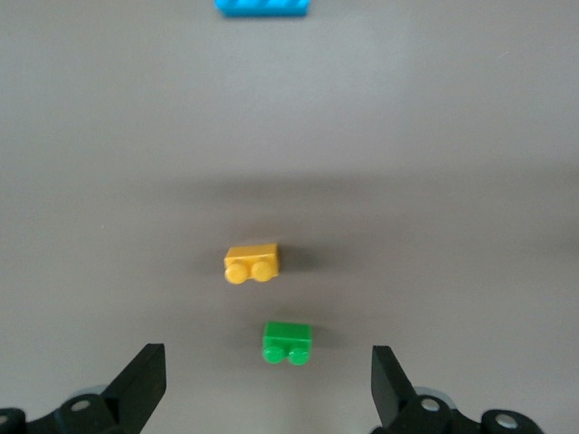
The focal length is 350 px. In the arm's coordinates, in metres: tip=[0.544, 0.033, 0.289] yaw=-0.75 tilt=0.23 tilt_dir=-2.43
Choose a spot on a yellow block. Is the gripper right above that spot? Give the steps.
Yellow block: at (256, 262)
Going straight down, the gripper lands at: (289, 196)
Error right in the image: about -0.040 m
Error up in the image: about -0.070 m
Image right, in the arm's axes = (cos(yaw), sin(yaw)) = (cos(-0.75), sin(-0.75)) = (0.732, -0.682)
Image up, in the arm's axes = (-sin(yaw), cos(yaw)) = (0.682, 0.732)
Move = error right * image right + error up * image up = -0.040 * (0.732, -0.682) + (-0.070) * (0.682, 0.732) = (-0.077, -0.024) m
Target = tip + move = (0.544, 0.033) + (-0.077, -0.024) = (0.467, 0.009) m
Distance to move = sqrt((-0.077)^2 + (-0.024)^2) = 0.081 m
Lined up (within 0.02 m)? 0.081 >= 0.02, so no
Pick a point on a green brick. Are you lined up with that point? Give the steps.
Green brick: at (286, 339)
Going straight down, the gripper lands at: (289, 196)
Error right in the image: about -0.007 m
Error up in the image: about -0.185 m
Image right, in the arm's axes = (cos(yaw), sin(yaw)) = (cos(-0.75), sin(-0.75)) = (0.732, -0.682)
Image up, in the arm's axes = (-sin(yaw), cos(yaw)) = (0.682, 0.732)
Move = error right * image right + error up * image up = -0.007 * (0.732, -0.682) + (-0.185) * (0.682, 0.732) = (-0.131, -0.131) m
Target = tip + move = (0.544, 0.033) + (-0.131, -0.131) = (0.413, -0.098) m
Distance to move = sqrt((-0.131)^2 + (-0.131)^2) = 0.185 m
Lined up (within 0.02 m)? 0.185 >= 0.02, so no
